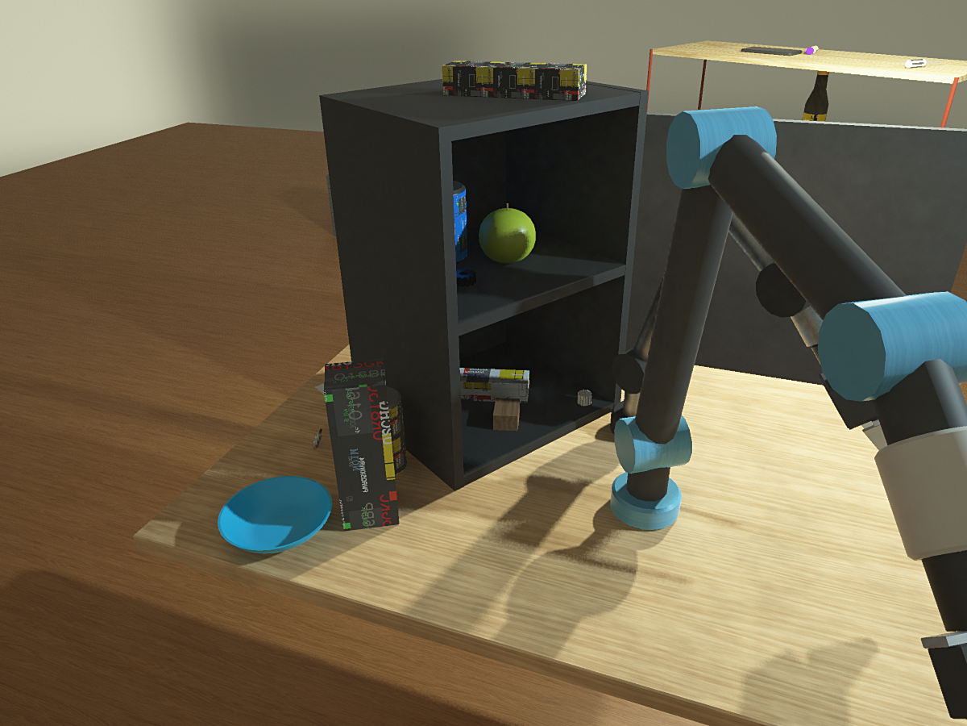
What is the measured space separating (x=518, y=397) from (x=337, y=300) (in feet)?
7.178

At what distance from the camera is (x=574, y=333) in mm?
1211

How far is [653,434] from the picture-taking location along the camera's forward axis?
0.890 metres

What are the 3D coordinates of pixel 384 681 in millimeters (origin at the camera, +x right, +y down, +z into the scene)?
(-208, 671, 1540)

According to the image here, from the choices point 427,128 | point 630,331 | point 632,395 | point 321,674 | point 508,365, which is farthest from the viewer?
point 630,331

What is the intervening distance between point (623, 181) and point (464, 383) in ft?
1.313

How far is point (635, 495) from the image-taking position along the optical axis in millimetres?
951

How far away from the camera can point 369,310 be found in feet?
3.474

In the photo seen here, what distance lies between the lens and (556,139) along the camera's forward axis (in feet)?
3.613

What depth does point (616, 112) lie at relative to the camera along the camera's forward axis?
0.995m

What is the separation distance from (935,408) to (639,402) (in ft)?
1.417

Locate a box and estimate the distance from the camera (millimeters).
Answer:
(361,443), 894 millimeters

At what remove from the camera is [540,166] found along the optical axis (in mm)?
1149

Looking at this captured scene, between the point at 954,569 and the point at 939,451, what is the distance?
0.235 feet

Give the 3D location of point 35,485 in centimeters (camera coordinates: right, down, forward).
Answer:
(-130.8, 35.7, 213.2)

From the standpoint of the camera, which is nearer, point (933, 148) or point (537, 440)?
point (537, 440)

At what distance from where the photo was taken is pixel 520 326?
132.4 cm

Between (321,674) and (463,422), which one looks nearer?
(463,422)

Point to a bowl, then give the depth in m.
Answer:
(275, 514), 0.983 m
